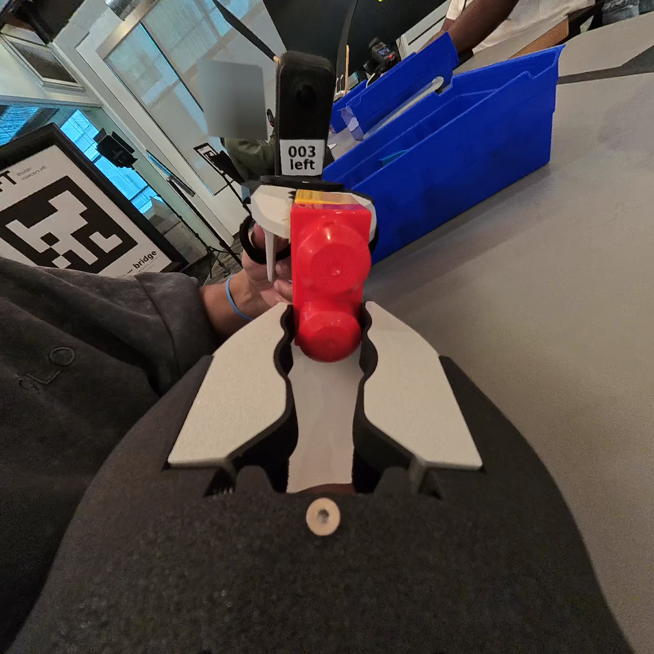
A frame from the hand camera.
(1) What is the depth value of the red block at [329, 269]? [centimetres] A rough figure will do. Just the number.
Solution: 10
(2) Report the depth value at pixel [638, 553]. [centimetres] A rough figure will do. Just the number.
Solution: 11
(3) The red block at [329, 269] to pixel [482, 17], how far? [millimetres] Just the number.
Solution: 1215
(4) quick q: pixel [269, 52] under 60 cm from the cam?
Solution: No
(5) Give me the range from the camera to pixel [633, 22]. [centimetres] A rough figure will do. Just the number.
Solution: 45
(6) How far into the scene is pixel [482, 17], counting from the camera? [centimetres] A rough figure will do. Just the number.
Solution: 80
